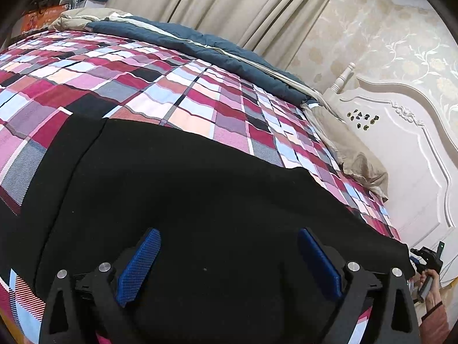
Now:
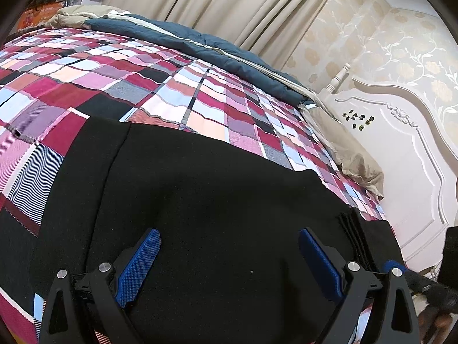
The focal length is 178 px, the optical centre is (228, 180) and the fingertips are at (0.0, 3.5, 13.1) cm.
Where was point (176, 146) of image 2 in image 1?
[145, 140]
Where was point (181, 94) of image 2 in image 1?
[171, 92]
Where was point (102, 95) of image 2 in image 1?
[91, 95]
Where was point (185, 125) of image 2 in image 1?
[166, 121]
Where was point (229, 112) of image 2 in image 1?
[220, 109]
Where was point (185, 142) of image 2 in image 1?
[157, 136]
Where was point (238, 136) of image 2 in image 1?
[225, 131]
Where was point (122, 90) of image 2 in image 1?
[111, 89]
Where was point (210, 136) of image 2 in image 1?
[191, 131]
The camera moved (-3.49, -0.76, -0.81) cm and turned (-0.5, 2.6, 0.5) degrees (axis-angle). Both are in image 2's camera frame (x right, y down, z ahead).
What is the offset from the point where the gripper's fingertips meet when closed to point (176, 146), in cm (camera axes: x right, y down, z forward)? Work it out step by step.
Match in image 1: (145, 140)
Lens distortion: too large to triangulate
Estimated depth: about 15.3 cm
Right of the camera: about -4.7 cm
Down from the camera: about -3.0 cm
Offset = (right, down, depth) - fingertips = (-4.7, -3.0, 15.3) - (0.0, 3.5, 13.1) = (-4.7, -6.5, 2.2) cm
Between the fingers? no
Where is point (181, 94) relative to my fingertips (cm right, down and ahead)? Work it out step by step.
Match in image 1: (171, 92)
Lens distortion: too large to triangulate
Estimated depth: about 28.4 cm
Right of the camera: about -8.4 cm
Down from the camera: about -15.3 cm
Offset = (right, down, depth) - fingertips = (-8.4, -15.3, 28.4) - (0.0, 3.5, 13.1) = (-8.4, -18.8, 15.3) cm
Between the fingers? no
